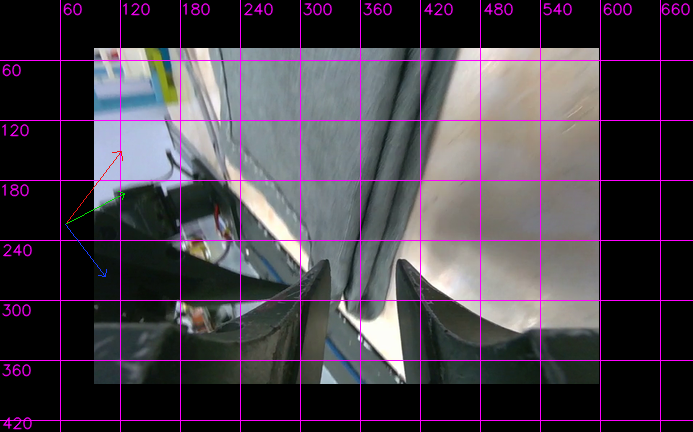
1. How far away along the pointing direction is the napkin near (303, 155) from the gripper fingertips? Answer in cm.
That'd be 10.2 cm.
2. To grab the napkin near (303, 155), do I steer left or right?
I'd say left.
